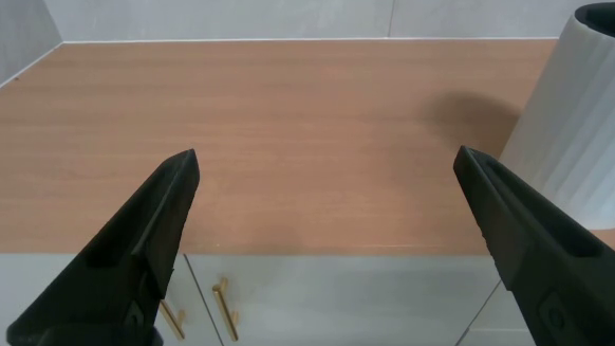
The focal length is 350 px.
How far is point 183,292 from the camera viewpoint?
44.2 cm

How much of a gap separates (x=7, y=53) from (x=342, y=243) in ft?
2.441

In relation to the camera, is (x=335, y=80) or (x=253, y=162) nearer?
(x=253, y=162)

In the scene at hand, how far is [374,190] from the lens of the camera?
1.412 ft

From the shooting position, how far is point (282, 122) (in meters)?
0.543

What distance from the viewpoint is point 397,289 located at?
1.438ft

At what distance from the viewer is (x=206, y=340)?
573mm

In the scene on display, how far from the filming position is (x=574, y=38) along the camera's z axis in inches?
13.08

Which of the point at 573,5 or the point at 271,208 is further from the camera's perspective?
the point at 573,5

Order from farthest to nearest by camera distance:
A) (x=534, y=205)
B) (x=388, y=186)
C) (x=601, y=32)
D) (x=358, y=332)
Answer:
1. (x=358, y=332)
2. (x=388, y=186)
3. (x=601, y=32)
4. (x=534, y=205)

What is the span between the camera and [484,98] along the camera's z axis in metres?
0.608

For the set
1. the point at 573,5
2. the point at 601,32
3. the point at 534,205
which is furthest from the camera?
the point at 573,5

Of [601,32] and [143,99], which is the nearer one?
[601,32]

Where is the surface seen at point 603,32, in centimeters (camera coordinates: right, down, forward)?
(27.4, -13.0, 31.5)

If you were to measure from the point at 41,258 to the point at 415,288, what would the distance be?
0.435 metres

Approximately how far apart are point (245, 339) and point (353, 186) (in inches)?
13.24

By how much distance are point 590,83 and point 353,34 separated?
56.7cm

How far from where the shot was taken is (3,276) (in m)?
0.391

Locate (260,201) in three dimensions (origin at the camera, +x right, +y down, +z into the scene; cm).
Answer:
(-5.6, 3.5, 41.6)

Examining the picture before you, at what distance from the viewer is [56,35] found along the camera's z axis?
78.0 centimetres

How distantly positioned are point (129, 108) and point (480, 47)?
75.3 cm

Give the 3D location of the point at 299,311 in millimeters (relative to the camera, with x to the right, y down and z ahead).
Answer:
(-11, 198, 487)

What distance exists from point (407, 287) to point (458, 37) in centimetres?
64.9
